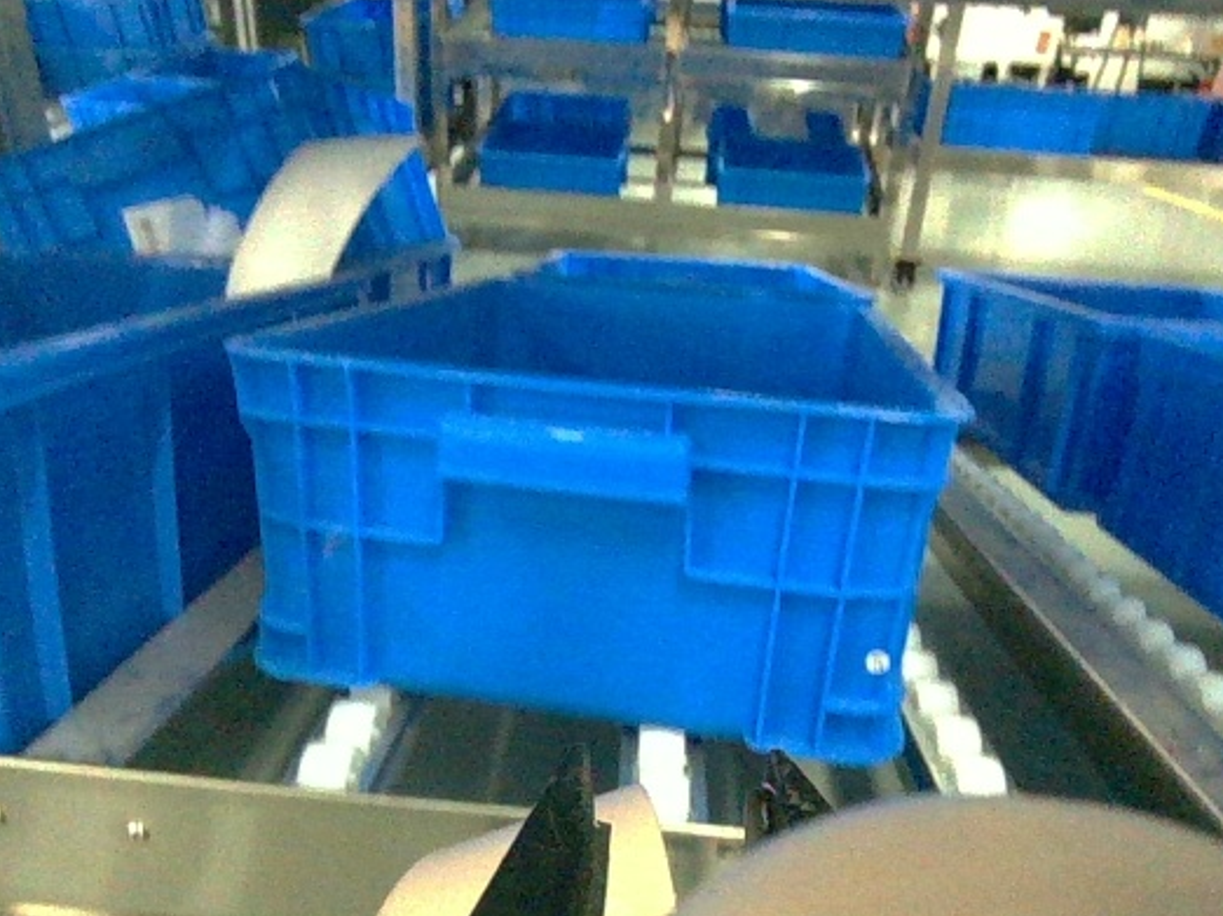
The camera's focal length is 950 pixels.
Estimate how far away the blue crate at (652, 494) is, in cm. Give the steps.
True size ≈ 29.3 cm
Endpoints: (250, 432), (926, 537)
Size in the image = √((926 - 250)² + (537 - 432)²) = 684 px
Distance = focal length · true size / size in the image = 950 · 29.3 / 684 = 40.7 cm
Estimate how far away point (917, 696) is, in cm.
50.6
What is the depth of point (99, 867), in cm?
37.0
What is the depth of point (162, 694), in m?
0.408
